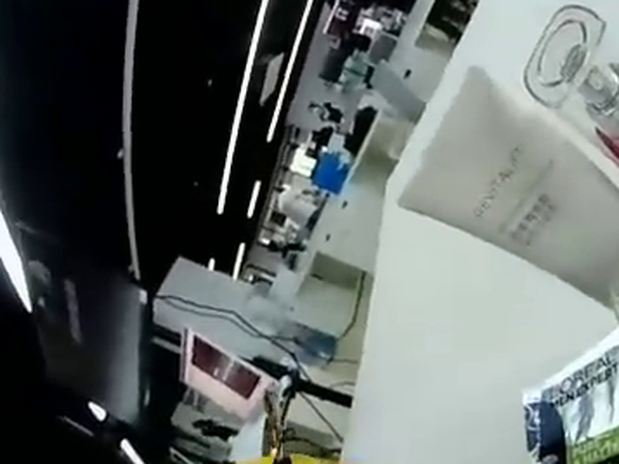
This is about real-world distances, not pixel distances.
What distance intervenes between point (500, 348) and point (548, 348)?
0.231ft

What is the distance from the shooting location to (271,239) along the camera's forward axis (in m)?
5.92

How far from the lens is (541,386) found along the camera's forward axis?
22.6 cm

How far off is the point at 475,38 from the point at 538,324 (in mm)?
751

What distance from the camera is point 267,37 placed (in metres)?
4.67

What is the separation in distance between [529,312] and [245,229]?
19.020ft

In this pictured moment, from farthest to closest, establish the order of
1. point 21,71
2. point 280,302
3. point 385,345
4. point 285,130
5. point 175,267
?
point 285,130 > point 175,267 > point 280,302 > point 21,71 > point 385,345

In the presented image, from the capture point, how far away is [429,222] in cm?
67.3

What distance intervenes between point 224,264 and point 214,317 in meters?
1.54

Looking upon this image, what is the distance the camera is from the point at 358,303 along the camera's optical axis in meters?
3.92

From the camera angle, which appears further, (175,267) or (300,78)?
(300,78)

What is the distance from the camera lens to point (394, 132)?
2.66 meters

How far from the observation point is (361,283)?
399.5 cm

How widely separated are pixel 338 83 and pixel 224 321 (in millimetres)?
3739

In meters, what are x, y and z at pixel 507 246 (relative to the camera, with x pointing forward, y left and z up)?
(0.129, -0.077, -0.003)

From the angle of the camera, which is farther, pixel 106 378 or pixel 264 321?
pixel 264 321

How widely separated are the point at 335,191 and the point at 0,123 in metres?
2.59

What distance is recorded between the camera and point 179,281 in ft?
15.76

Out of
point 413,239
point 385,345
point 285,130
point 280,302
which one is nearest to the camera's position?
point 385,345

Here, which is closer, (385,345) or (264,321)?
(385,345)

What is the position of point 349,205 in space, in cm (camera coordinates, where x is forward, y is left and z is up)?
(282.3, -30.6, 21.1)

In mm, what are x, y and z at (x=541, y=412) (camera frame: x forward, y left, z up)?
(210, -179, -125)

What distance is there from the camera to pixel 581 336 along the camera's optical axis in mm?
210
